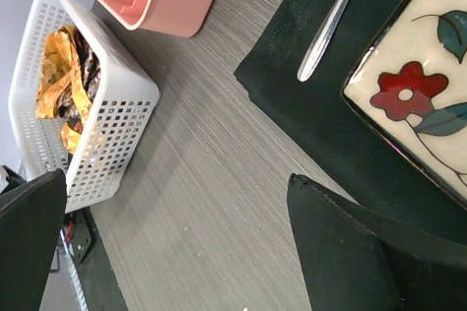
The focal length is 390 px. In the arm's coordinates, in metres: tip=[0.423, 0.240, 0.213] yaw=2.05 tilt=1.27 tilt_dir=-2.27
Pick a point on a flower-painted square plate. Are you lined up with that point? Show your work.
Flower-painted square plate: at (423, 86)
Going straight down, the gripper lands at: (381, 197)
Offset right in the picture ~ 0.037 m
Offset up in the picture ~ 0.069 m
Picture right, in the arm's axes = (cos(yaw), sin(yaw)) = (cos(2.05), sin(2.05)) = (-0.461, 0.887)
Picture up, in the arm's axes = (-sin(yaw), cos(yaw)) = (-0.887, -0.461)
Move = offset right * picture right + offset up * picture up = 0.037 * (-0.461, 0.887) + 0.069 * (-0.887, -0.461) = (-0.078, 0.001) m
New position = tip + move = (0.423, 0.240) + (-0.078, 0.001) = (0.345, 0.241) m
Length of the move = sqrt((-0.078)**2 + 0.001**2) = 0.078 m
Lined up (within 0.02 m)? 0.078 >= 0.02, so no
